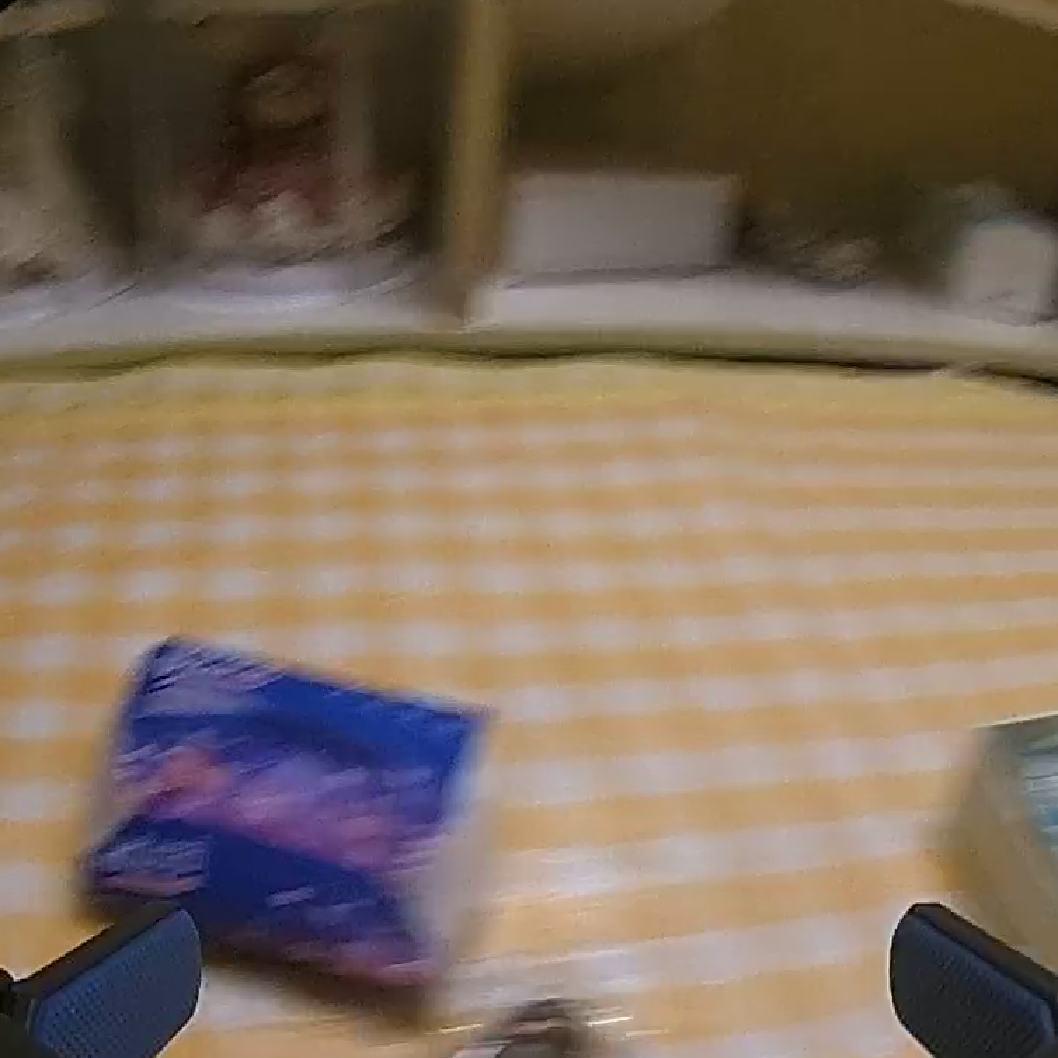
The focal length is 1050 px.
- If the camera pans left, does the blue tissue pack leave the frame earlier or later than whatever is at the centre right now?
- later
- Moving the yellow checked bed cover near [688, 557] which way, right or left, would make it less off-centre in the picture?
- left
